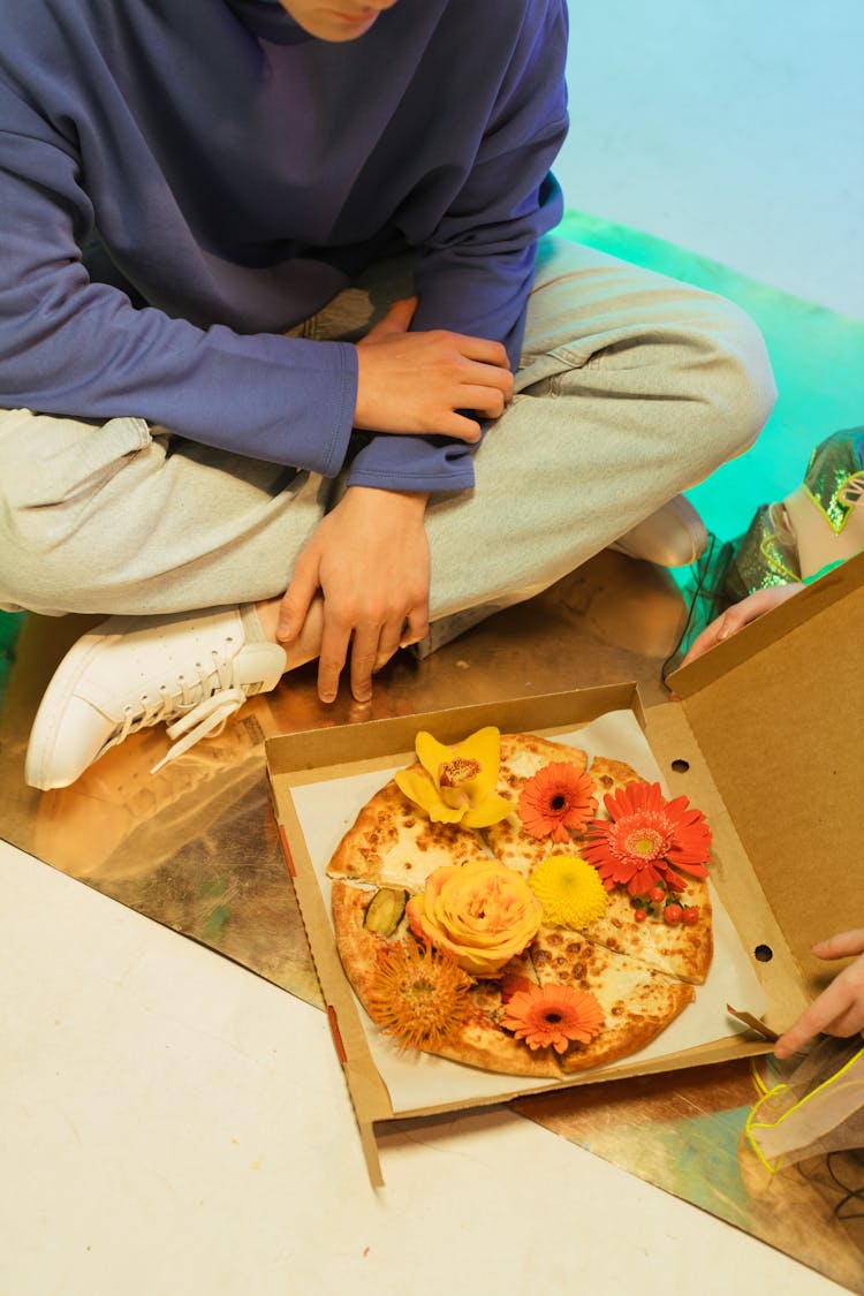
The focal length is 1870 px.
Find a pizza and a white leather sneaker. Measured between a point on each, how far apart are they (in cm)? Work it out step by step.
Pizza: at (522, 904), depth ≈ 143.4 cm
White leather sneaker: at (149, 687), depth ≈ 157.3 cm
Offset across the image ≈ 34.9 cm
Depth offset = 157.3 - 143.4 = 13.9 cm
Total distance = √(offset across the image² + depth offset²) = √(34.9² + 13.9²) = 37.6 cm
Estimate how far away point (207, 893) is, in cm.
156.0
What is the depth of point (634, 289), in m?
1.69
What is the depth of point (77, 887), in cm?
155.5
